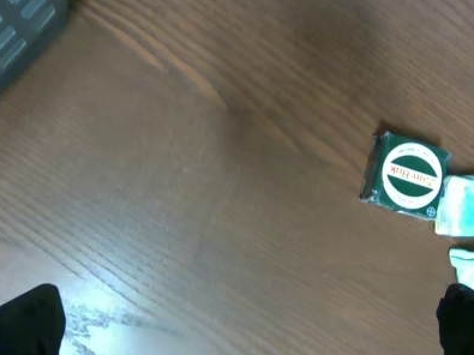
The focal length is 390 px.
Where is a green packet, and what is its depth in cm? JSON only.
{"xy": [406, 169], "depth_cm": 33.0}
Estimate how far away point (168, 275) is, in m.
0.320
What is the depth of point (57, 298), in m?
0.094
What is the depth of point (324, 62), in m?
0.355
